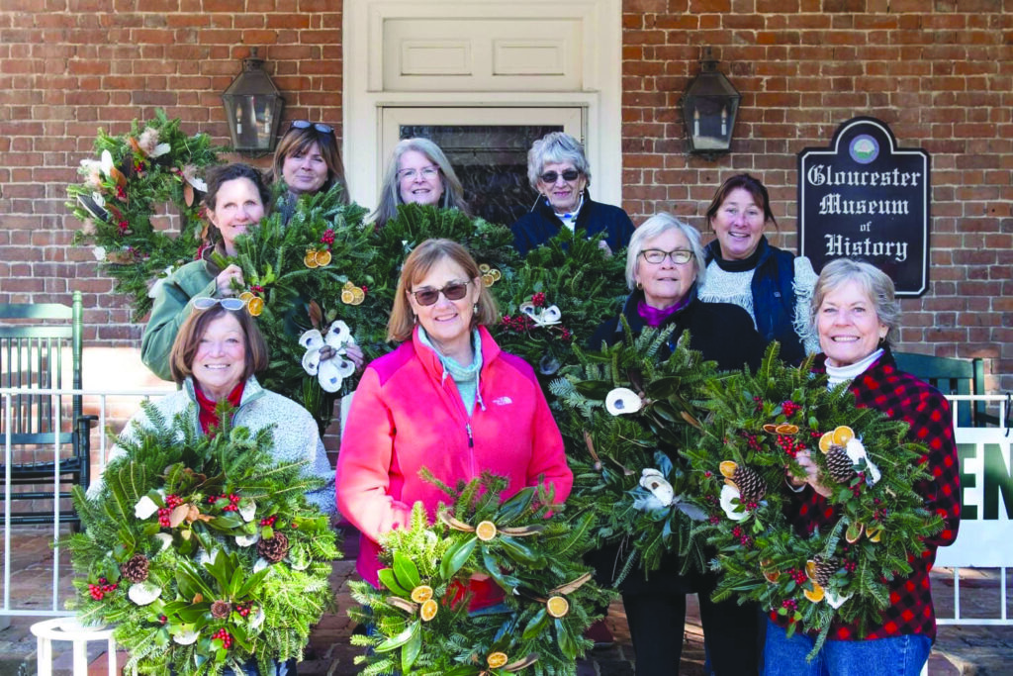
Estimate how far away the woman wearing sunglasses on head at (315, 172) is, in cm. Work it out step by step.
Edges: (327, 125), (283, 223)
Actual size ≈ 40.7 cm
Size in pixels = √((327 - 283)² + (223 - 125)²) = 107 px
Focal length ≈ 1070 px
Depth = focal length · actual size / size in pixels = 1070 · 40.7 / 107 = 407.0 cm
